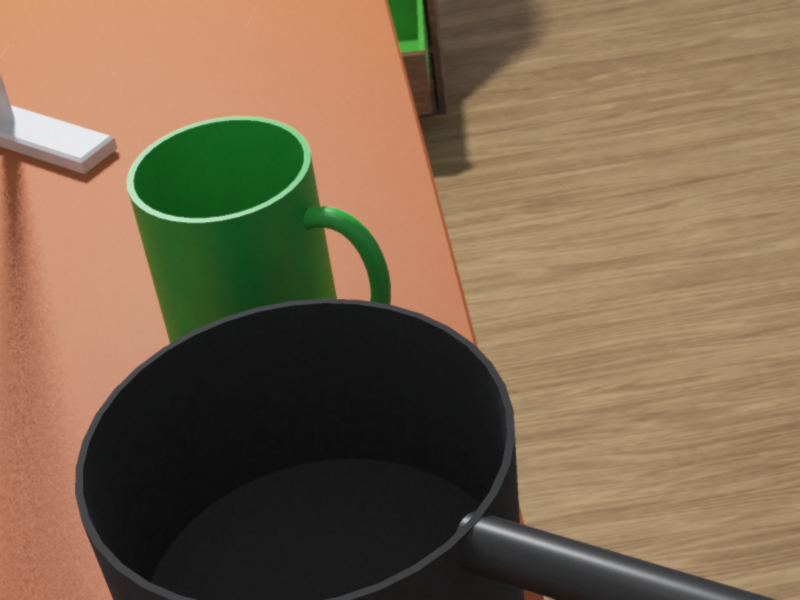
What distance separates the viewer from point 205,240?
681 millimetres

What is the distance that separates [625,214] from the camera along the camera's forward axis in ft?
7.67

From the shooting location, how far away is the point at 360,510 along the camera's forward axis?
0.68 meters

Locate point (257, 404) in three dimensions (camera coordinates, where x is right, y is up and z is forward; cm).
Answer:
(-6.3, -4.6, 67.9)

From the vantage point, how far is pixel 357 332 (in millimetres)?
658

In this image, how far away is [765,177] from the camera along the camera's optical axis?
2370 millimetres

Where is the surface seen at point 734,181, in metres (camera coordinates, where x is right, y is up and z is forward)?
(0.518, 0.183, 2.371)

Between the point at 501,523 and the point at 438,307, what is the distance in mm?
261

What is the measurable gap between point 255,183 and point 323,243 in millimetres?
57

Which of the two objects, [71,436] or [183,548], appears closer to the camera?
[183,548]

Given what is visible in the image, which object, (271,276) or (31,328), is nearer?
(271,276)

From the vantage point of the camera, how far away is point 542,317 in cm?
217.2

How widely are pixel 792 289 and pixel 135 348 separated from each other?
1.53 meters

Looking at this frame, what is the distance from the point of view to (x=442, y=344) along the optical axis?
634mm

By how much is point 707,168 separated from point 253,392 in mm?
1832

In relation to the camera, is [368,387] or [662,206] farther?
[662,206]

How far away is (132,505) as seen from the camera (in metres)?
0.64

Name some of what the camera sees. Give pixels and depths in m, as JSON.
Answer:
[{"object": "mug", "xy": [244, 243], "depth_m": 0.684}]
